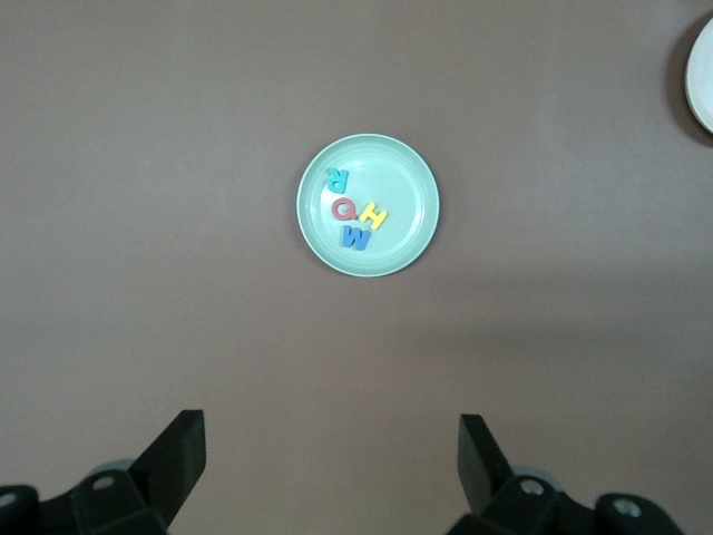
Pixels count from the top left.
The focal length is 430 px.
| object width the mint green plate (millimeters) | 199 |
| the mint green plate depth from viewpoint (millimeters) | 620 |
